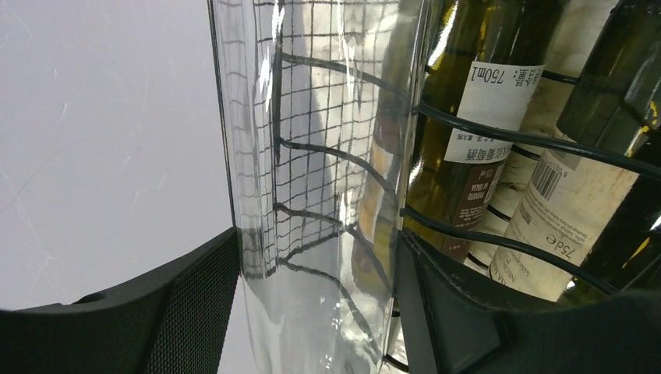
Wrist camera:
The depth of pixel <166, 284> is 8.3cm.
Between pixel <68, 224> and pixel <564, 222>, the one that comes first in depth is pixel <564, 222>.
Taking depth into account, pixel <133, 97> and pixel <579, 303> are 31.0cm apart.
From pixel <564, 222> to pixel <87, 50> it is 31.0cm.
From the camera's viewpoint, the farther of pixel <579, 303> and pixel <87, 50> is pixel <87, 50>.
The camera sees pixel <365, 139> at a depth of 13.1cm.
